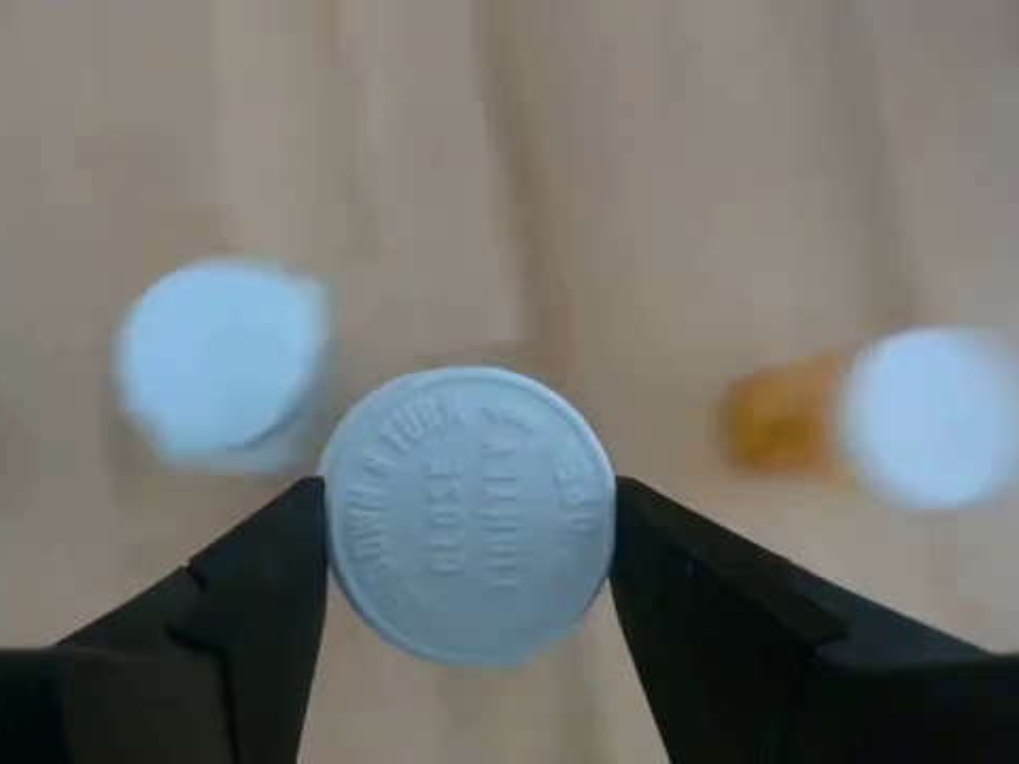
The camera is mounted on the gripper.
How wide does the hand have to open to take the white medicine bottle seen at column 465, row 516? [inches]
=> 1.6
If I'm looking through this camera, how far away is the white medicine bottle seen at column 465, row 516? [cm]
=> 9.4
